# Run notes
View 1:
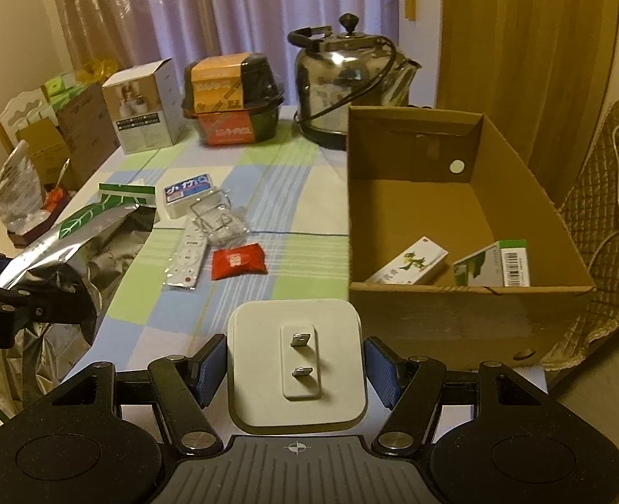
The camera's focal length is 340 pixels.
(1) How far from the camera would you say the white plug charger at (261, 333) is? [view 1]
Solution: 12.2 cm.
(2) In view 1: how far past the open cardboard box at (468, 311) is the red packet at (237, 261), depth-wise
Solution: 18.1 cm.
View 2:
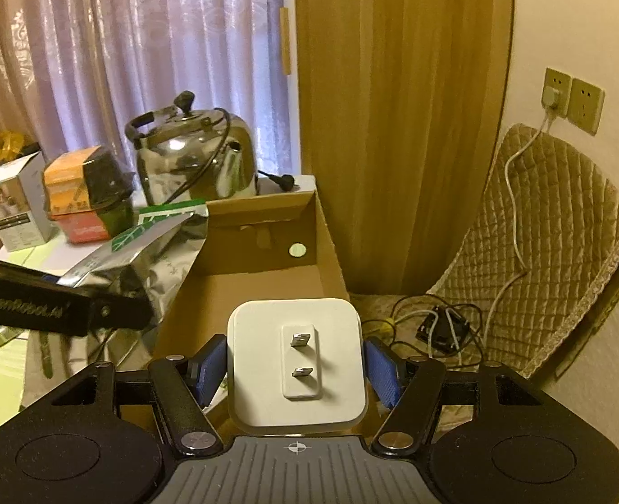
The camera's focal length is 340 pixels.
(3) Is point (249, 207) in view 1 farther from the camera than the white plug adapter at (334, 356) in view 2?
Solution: Yes.
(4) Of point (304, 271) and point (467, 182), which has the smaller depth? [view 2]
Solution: Point (304, 271).
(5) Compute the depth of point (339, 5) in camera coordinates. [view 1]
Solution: 121.4 cm.
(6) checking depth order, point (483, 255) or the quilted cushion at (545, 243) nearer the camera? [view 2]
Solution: The quilted cushion at (545, 243).
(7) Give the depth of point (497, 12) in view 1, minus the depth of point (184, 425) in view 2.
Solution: 46.1 cm.
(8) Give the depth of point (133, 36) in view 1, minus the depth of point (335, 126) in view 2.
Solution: 62.6 cm.
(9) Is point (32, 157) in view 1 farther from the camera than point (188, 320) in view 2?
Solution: Yes.
